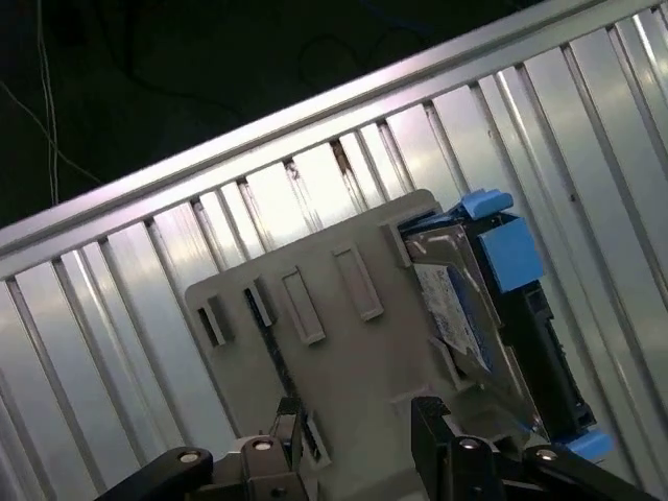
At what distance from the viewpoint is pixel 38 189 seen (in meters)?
1.158

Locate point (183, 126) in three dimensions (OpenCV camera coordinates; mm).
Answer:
(-417, -361, 1162)

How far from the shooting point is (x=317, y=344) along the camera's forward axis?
31.8cm

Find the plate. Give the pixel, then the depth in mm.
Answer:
(314, 346), 318 mm

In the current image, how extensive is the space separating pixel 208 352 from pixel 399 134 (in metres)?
0.226

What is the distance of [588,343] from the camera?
0.328m

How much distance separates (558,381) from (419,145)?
20.9 centimetres

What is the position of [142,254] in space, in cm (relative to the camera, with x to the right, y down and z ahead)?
(-14.9, -0.1, 32.5)

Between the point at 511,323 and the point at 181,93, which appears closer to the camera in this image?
the point at 511,323

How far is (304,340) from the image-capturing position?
1.008ft

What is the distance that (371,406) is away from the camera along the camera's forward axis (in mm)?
319

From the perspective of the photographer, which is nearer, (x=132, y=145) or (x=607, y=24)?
(x=607, y=24)

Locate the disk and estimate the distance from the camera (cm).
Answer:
[459,314], 22.6 cm

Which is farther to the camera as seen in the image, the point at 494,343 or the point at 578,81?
the point at 578,81

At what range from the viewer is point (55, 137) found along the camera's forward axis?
115.7cm

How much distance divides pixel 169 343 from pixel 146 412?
0.058 m

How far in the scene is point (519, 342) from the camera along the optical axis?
0.172 m

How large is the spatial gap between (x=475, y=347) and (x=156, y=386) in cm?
24.6

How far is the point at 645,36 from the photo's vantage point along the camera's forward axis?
0.328 m
